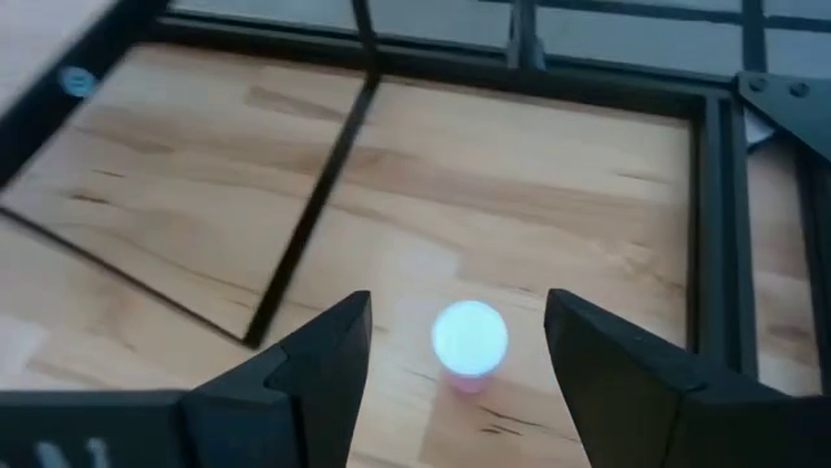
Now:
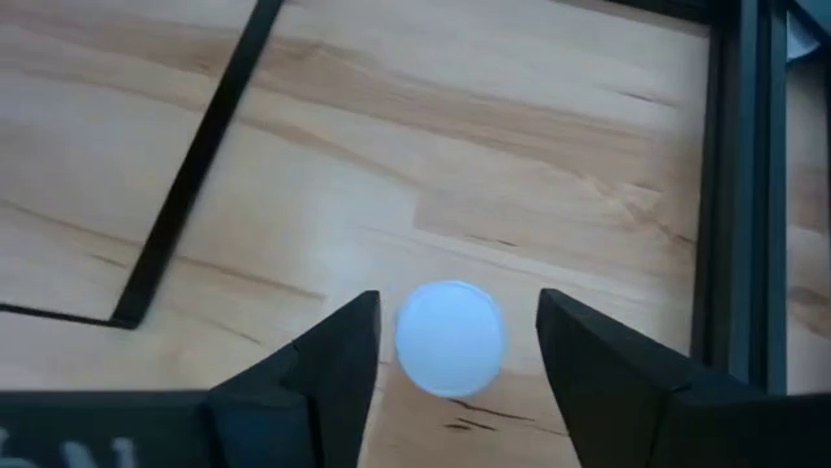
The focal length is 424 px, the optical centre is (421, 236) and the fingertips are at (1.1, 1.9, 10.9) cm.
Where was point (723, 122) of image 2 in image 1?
[700, 193]
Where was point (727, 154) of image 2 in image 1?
[703, 217]
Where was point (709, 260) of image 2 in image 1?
[695, 300]
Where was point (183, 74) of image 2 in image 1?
[291, 175]
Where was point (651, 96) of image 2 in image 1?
[644, 176]
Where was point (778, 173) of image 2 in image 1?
[743, 230]
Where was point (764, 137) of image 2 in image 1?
[731, 203]
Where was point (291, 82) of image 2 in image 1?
[368, 178]
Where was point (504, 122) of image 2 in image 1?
[527, 200]
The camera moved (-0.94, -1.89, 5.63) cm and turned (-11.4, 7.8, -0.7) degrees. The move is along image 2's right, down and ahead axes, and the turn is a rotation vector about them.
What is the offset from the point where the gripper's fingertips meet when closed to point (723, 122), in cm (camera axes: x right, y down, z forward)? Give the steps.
In image 1: (700, 193)
Lens distortion: small
With the camera's turn undone = (700, 193) rotated by (11.4, -7.8, 0.7) degrees = (633, 115)
Disparity in x = 633 − 723 = -90 px
Pixels from centre = 633 − 421 = 212 px
Depth = (focal length × move right − pixels from centre × move ahead) / disparity = (424 × (-0.94) − 212 × 5.63) / (-90) = (-398.56 − 1193.56) / (-90) = -1592.12 / (-90) = 17.7 cm
Right of the camera ≈ 12.8 cm
Down from the camera ≈ -4.8 cm
Offset = (right, down, depth) − fingertips = (12.8, -4.8, 17.7) − (1.1, 1.9, 10.9) = (11.7, -6.7, 6.8) cm
Between the fingers? no
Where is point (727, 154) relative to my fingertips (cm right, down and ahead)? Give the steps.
In image 1: (703, 217)
Lens distortion: small
With the camera's turn undone = (703, 217) rotated by (11.4, -7.8, 0.7) degrees = (633, 138)
Disparity in x = 633 − 727 = -94 px
Pixels from centre = 633 − 421 = 212 px
Depth = (focal length × move right − pixels from centre × move ahead) / disparity = (424 × (-0.94) − 212 × 5.63) / (-94) = (-398.56 − 1193.56) / (-94) = -1592.12 / (-94) = 16.9 cm
Right of the camera ≈ 12.4 cm
Down from the camera ≈ -3.3 cm
Offset = (right, down, depth) − fingertips = (12.4, -3.3, 16.9) − (1.1, 1.9, 10.9) = (11.3, -5.2, 6.0) cm
Between the fingers? no
